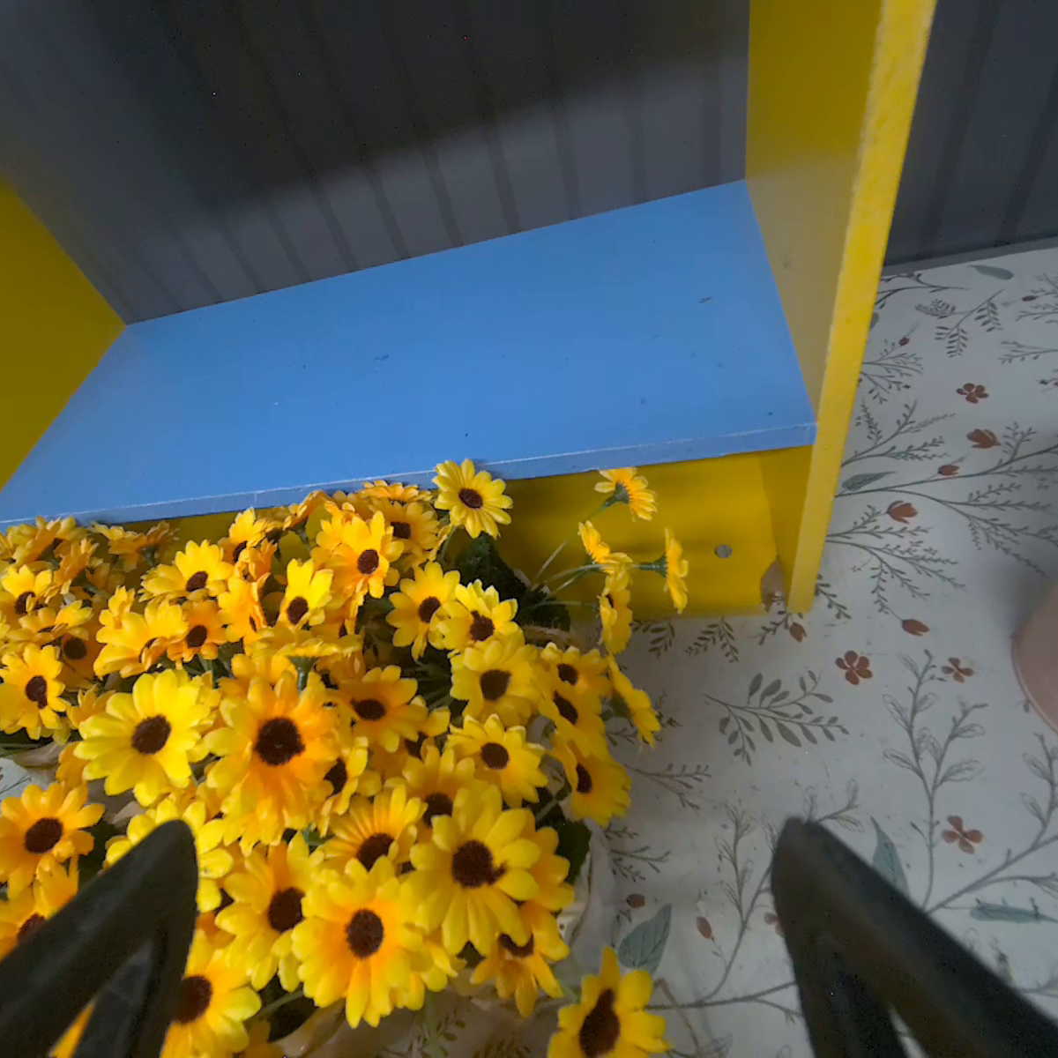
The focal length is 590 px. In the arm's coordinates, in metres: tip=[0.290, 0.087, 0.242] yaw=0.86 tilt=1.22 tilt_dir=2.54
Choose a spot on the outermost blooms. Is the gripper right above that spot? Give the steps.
Outermost blooms: pixel (271, 734)
Going straight down, the gripper lands at: (592, 958)
Offset right in the image ≈ -0.083 m
Offset up in the image ≈ 0.047 m
Image right, in the arm's axes = (cos(yaw), sin(yaw)) = (cos(0.86), sin(0.86)) = (0.652, 0.758)
Image up, in the arm's axes = (-sin(yaw), cos(yaw)) = (-0.758, 0.652)
Move = offset right · image right + offset up · image up = -0.083 · (0.652, 0.758) + 0.047 · (-0.758, 0.652) = (-0.090, -0.032) m
Target = tip + move = (0.290, 0.087) + (-0.090, -0.032) = (0.200, 0.055) m
Length of the move = √((-0.090)² + (-0.032)²) = 0.096 m
Lined up (within 0.02 m)? 0.096 ≥ 0.02, so no
